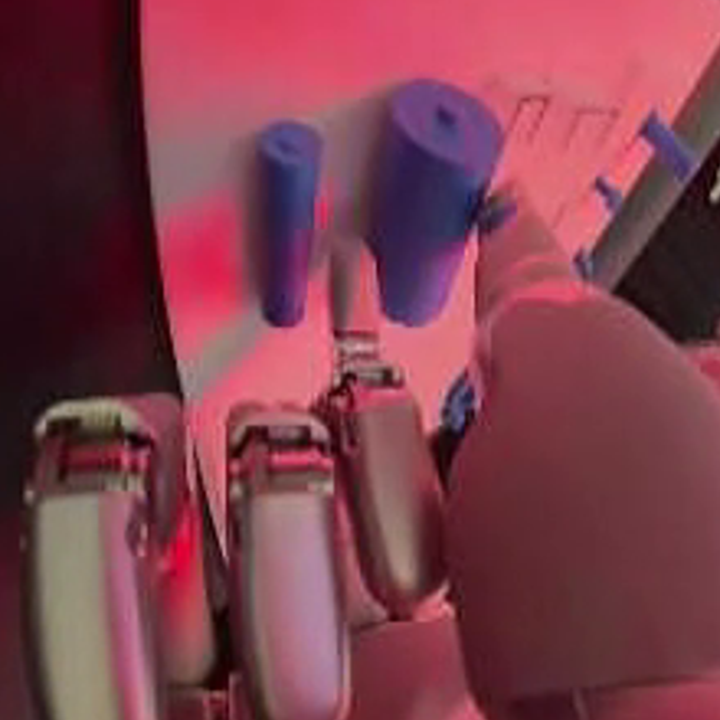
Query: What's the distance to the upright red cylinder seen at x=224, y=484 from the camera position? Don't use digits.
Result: Not found.
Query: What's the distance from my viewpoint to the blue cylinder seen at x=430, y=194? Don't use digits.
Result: Eleven centimetres.
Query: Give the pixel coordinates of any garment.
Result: Not in this picture.
